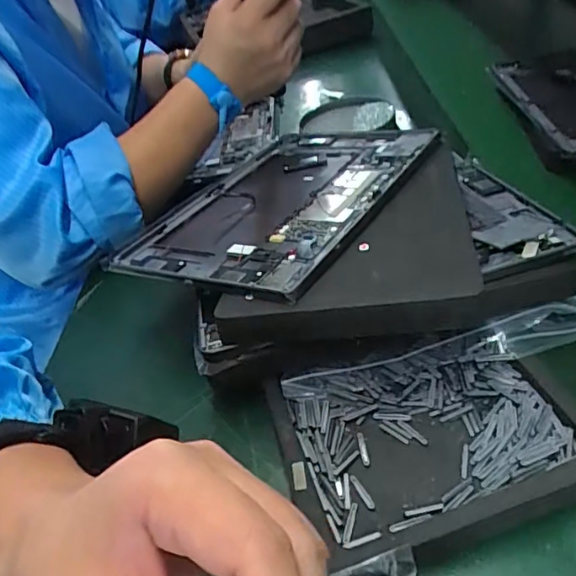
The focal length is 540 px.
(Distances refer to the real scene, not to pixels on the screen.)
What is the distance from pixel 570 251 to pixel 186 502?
0.294m

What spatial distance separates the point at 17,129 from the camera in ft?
1.516

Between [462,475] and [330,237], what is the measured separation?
16.9cm

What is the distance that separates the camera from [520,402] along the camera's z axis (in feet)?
0.984

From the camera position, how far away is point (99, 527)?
0.509ft

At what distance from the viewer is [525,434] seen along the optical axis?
28.2cm

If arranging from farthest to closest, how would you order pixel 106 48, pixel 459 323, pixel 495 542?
pixel 106 48 > pixel 459 323 > pixel 495 542

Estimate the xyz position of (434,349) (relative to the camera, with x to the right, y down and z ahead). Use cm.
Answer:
(9.0, 3.8, 33.3)

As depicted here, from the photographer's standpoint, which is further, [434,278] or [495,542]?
[434,278]

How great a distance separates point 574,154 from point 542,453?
1.082 feet

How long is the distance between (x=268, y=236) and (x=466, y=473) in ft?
0.664

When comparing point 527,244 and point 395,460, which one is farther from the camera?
point 527,244

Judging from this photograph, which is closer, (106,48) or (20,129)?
(20,129)

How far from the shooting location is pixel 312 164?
1.623ft

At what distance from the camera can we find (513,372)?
316mm

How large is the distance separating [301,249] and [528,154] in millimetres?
273

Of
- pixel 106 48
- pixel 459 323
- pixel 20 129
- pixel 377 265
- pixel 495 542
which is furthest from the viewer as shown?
pixel 106 48

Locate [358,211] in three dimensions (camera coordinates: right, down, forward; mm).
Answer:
(50, -54, 382)

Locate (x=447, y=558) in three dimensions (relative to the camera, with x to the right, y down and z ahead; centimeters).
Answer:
(7.6, 12.8, 25.7)

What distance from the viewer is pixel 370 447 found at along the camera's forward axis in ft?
0.992

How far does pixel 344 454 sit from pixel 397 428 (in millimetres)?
35

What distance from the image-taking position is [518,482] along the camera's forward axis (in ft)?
0.867

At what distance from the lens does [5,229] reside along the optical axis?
0.470 meters
